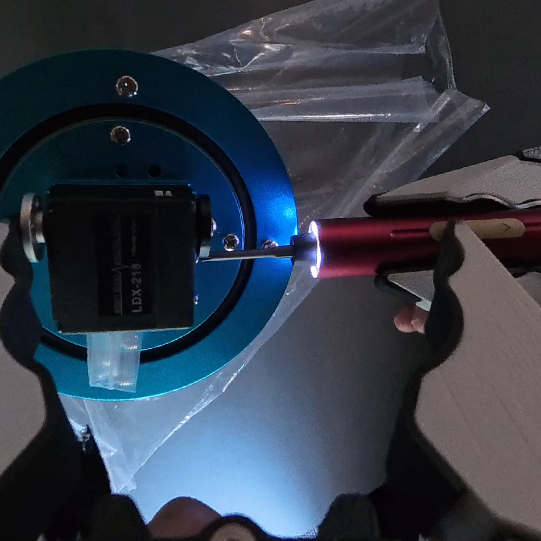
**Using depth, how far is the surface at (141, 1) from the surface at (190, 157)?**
3.9 in.

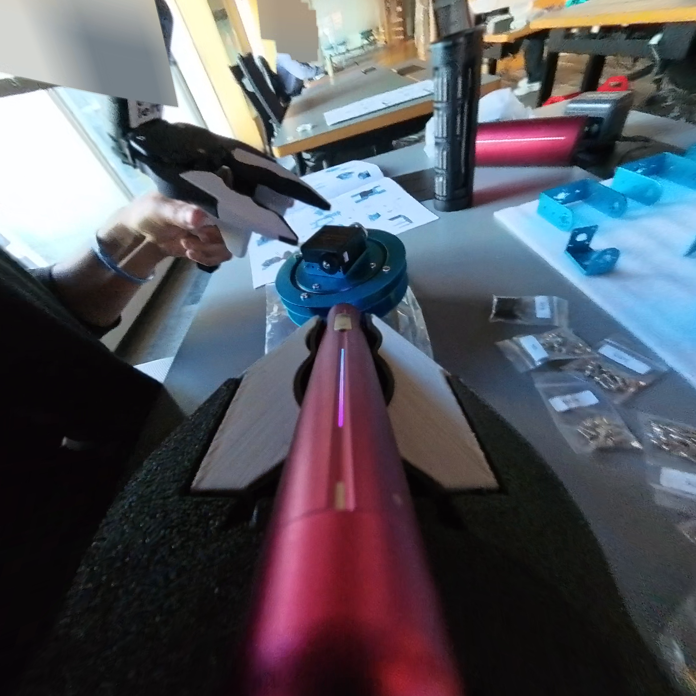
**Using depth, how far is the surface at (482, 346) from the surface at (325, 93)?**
75.6 in.

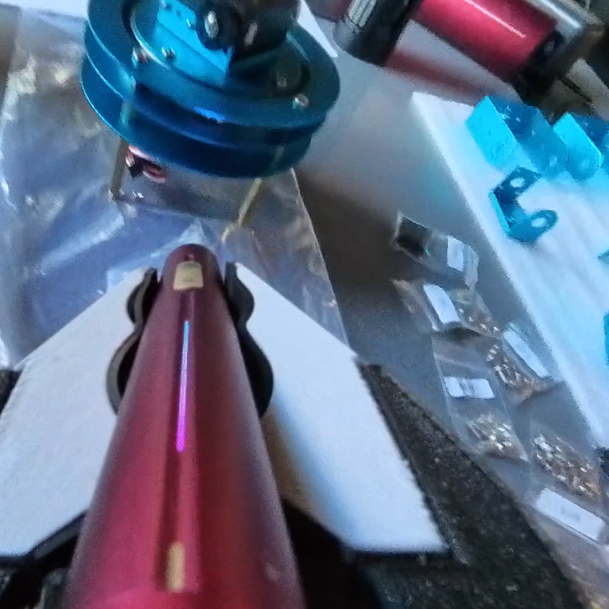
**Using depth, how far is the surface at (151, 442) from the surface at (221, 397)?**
0.5 in.

